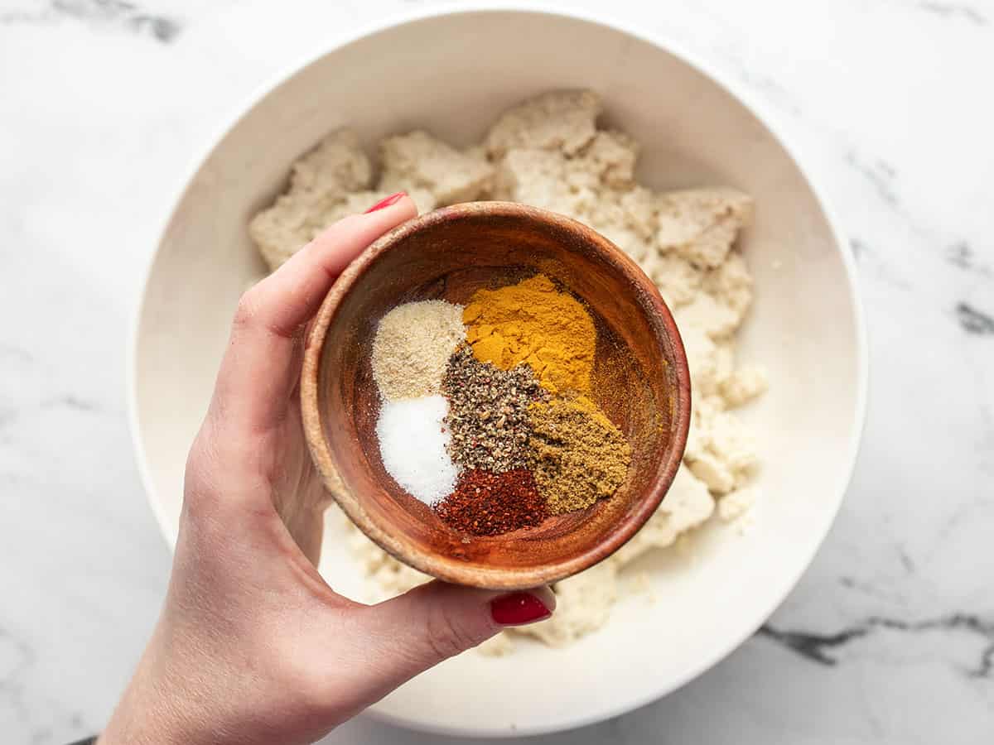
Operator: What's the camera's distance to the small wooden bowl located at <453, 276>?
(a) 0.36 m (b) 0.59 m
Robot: a
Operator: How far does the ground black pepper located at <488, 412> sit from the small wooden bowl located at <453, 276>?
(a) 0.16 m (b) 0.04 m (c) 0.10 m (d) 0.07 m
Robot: b
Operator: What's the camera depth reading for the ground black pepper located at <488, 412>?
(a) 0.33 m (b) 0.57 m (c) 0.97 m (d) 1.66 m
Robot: a
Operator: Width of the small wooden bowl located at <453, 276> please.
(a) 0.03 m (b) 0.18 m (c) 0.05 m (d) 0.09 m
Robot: d
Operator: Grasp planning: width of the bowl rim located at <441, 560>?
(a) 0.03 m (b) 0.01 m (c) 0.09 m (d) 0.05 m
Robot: c
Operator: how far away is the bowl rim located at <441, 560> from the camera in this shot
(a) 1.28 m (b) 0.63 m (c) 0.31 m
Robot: c
